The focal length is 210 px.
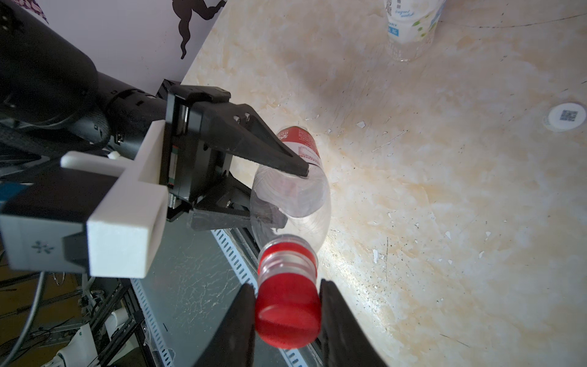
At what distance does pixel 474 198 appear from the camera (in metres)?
0.282

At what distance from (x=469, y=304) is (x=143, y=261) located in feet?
1.277

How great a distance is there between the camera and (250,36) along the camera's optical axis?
0.462 metres

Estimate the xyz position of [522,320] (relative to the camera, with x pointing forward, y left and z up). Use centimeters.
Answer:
(25.8, -29.6, -16.9)

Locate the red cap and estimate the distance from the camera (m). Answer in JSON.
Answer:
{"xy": [288, 317], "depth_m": 0.082}

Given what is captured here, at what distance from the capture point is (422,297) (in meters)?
0.305

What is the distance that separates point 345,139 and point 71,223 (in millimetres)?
349

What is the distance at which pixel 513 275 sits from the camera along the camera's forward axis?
0.862 ft

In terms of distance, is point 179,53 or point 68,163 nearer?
point 68,163

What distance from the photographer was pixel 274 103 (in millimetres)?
430

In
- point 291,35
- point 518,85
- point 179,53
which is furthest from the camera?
point 179,53

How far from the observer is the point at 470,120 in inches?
11.24

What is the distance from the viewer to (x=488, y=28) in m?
0.279

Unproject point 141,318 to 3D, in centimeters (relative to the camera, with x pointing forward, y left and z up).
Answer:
(61.9, 43.7, -40.0)

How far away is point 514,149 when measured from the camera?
265mm

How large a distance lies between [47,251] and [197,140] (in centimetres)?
8.5

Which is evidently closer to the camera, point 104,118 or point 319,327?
point 319,327

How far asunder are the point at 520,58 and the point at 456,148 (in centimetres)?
12.4
